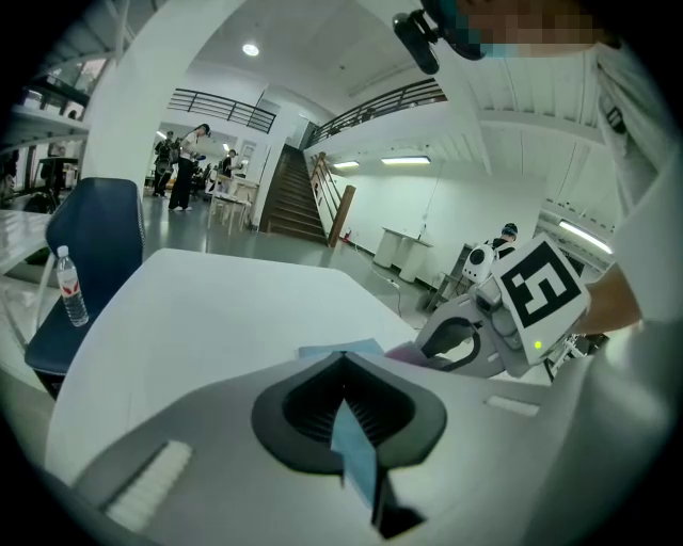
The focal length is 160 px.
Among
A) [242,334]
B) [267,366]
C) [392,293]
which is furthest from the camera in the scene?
[392,293]

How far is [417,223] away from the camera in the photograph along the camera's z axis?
9.867 feet

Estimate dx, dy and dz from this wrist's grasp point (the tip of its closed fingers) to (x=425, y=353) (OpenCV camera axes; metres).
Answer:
(0.099, 0.051, 0.068)

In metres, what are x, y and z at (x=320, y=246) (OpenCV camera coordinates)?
(-0.377, -0.455, 2.925)

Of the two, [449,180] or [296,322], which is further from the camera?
[449,180]

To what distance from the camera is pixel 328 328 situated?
286 mm

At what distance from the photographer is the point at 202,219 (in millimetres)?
2015

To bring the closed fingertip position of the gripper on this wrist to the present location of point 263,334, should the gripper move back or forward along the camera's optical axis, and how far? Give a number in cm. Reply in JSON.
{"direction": "forward", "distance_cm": 11.0}

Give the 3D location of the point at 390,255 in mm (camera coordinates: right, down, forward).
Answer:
(977, -323, 3130)

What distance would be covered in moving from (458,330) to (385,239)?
313.5cm

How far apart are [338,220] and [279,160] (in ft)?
4.96

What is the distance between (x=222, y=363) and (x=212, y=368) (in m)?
0.01

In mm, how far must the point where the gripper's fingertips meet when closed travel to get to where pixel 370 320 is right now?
271

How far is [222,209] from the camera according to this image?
211.3cm

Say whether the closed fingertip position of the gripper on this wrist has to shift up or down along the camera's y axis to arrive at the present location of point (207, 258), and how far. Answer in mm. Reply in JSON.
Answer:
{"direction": "up", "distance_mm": 87}

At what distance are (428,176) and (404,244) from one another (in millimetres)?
1585

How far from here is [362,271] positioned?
243.9cm

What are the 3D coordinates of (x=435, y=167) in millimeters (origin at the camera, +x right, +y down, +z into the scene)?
(1973, -2164, 2729)

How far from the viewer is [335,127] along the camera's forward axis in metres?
3.98

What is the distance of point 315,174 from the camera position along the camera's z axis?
158.13 inches

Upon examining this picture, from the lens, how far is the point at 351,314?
0.37 m

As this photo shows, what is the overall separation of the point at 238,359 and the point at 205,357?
41 mm

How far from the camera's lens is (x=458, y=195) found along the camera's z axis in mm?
2446

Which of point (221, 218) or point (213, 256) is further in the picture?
point (221, 218)

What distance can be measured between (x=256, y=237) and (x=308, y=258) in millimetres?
862

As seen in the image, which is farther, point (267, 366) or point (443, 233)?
point (443, 233)

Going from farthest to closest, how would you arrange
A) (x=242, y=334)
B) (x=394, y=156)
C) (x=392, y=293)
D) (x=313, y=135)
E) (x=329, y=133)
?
1. (x=313, y=135)
2. (x=329, y=133)
3. (x=394, y=156)
4. (x=392, y=293)
5. (x=242, y=334)
